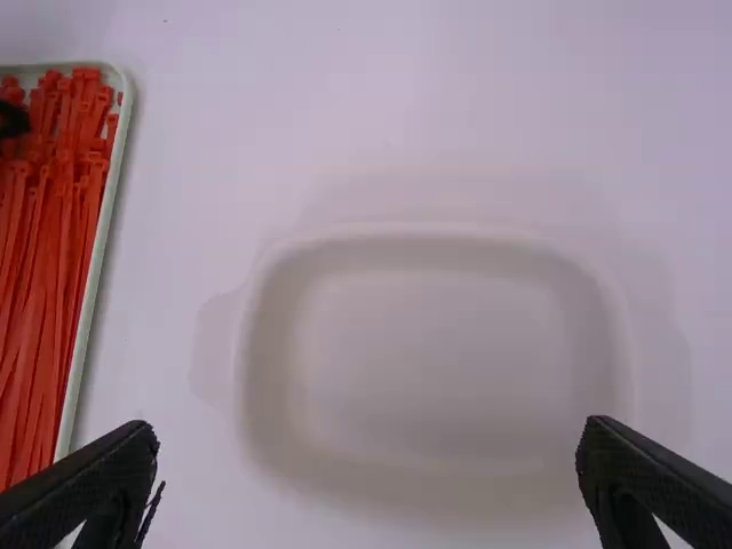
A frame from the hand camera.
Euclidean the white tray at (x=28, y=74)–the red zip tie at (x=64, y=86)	4.7 cm
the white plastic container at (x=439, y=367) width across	18.8 cm
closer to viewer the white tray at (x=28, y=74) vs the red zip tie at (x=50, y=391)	The red zip tie
